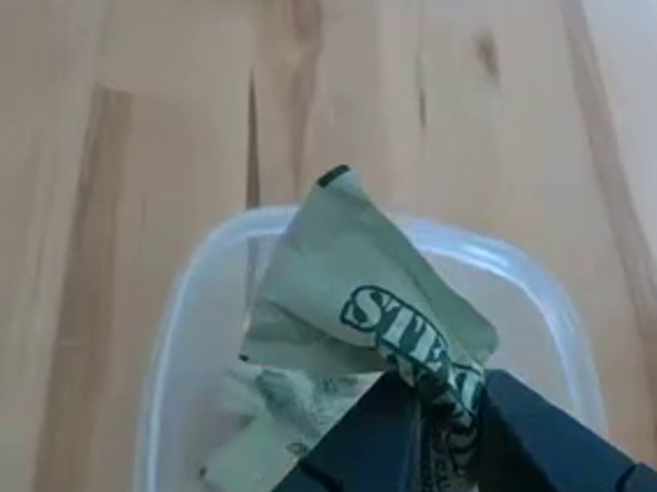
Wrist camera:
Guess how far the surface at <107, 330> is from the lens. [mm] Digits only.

184

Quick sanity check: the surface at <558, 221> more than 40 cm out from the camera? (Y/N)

N

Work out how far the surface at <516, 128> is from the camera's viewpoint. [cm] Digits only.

25.4

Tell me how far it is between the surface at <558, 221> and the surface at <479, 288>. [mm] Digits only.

96

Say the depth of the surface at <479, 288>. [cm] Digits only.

15.4

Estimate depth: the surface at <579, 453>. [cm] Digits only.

7.6

